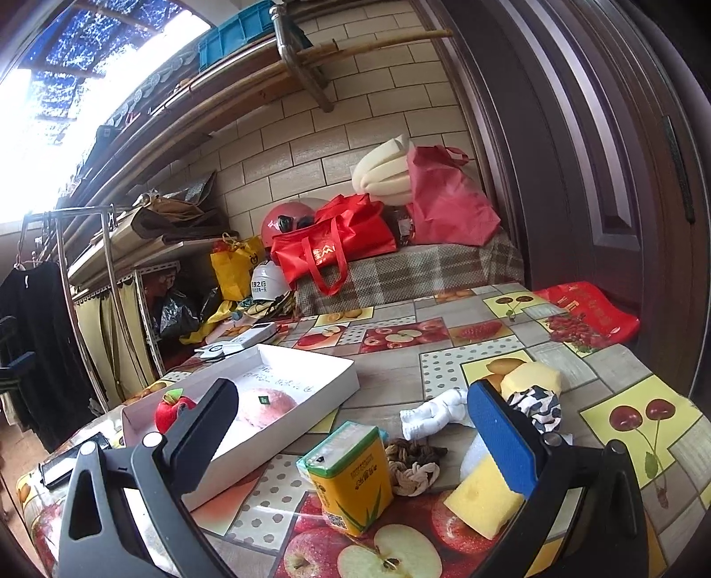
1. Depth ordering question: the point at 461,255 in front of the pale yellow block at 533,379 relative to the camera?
no
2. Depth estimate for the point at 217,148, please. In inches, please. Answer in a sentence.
Measured from the camera, the point at 217,148 is 46.8 inches away.
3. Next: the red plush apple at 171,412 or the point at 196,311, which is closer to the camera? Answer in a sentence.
The red plush apple at 171,412 and the point at 196,311 differ in depth, and the closer of them is the red plush apple at 171,412.
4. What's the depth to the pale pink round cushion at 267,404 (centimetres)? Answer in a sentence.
From the viewpoint of this photo, the pale pink round cushion at 267,404 is 25.9 centimetres away.
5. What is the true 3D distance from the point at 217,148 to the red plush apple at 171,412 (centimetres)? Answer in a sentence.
The actual distance between the point at 217,148 and the red plush apple at 171,412 is close to 142.8 centimetres.
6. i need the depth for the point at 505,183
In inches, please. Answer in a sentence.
The range from the camera to the point at 505,183 is 28.7 inches.
